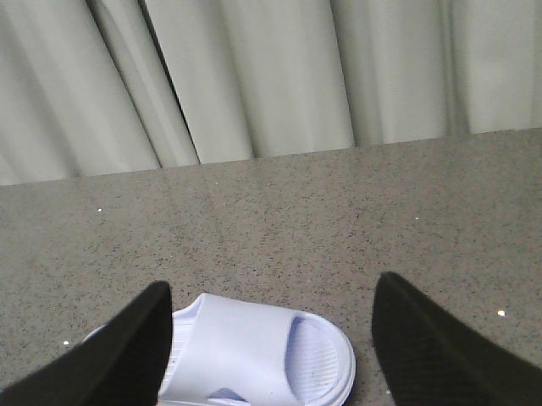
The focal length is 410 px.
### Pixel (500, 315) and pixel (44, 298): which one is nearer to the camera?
pixel (500, 315)

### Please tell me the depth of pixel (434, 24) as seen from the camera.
about 561 millimeters

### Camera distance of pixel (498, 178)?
about 506 millimeters

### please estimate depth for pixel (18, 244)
about 602 millimeters

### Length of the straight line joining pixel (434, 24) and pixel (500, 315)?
about 393 millimeters

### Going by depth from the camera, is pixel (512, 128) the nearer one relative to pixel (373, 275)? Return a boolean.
false

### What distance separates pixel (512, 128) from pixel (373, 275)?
about 361 millimeters

